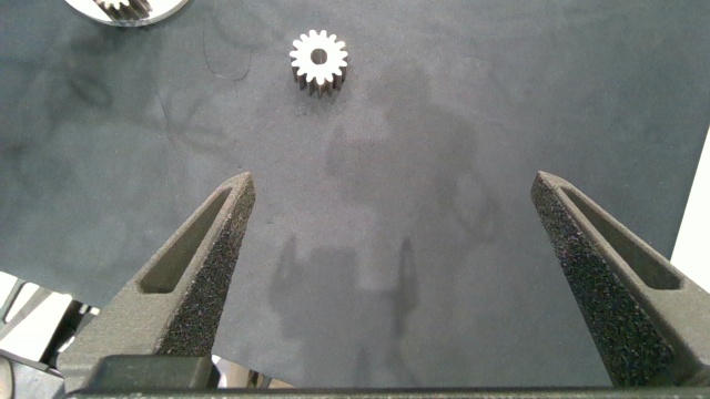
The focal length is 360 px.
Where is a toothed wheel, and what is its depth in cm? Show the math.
Pixel: (318, 54)
Opposite edges: (314, 30), (324, 91)
Apparent span = sqrt((324 - 314)**2 + (91 - 30)**2) = 62 px
Real span ~ 5.2 cm
Depth = focal length * real span / apparent span = 360 * 5.2 / 62 = 30.2 cm
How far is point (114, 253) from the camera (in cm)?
30.9
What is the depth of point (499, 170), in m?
0.345
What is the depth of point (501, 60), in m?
0.358
